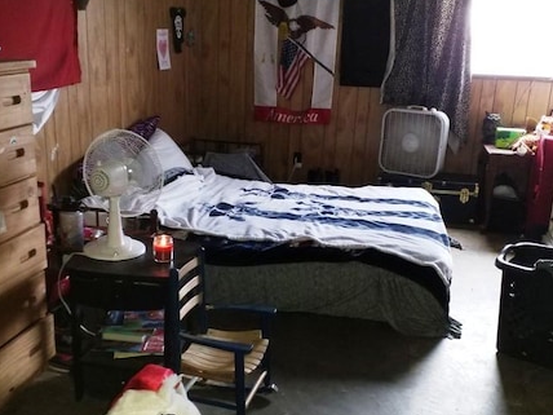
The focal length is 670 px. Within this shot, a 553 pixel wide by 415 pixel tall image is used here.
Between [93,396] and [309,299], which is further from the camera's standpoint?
[309,299]

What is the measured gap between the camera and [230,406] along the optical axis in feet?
7.79

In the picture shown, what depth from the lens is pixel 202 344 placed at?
7.77ft

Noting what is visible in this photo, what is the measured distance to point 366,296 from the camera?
324 cm

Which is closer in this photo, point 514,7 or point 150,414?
point 150,414

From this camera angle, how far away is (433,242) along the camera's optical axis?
11.0 feet

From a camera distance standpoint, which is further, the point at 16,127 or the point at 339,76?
the point at 339,76

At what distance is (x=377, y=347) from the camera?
3.06 meters

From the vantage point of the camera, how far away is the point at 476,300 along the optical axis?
365 centimetres

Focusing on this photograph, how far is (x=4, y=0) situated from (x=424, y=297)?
7.54 feet

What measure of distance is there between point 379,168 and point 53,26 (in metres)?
2.90

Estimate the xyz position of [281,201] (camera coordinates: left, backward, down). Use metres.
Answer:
(-0.03, -3.98, -0.04)

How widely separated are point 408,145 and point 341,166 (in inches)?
27.5

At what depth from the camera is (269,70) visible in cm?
543

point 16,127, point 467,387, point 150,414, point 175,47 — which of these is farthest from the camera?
point 175,47

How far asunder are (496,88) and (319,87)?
1.35 meters

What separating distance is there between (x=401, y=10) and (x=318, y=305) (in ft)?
9.03

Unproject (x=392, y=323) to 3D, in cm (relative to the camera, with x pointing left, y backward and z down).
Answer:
(-55, -320, 56)

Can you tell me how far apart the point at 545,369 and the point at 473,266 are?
132cm

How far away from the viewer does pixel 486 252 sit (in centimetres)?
444

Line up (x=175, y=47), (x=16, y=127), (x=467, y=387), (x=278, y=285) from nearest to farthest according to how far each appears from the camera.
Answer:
(x=16, y=127), (x=467, y=387), (x=278, y=285), (x=175, y=47)

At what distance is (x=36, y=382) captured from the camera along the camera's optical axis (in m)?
2.63

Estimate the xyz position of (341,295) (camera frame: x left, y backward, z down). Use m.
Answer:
(-0.32, -3.25, 0.43)
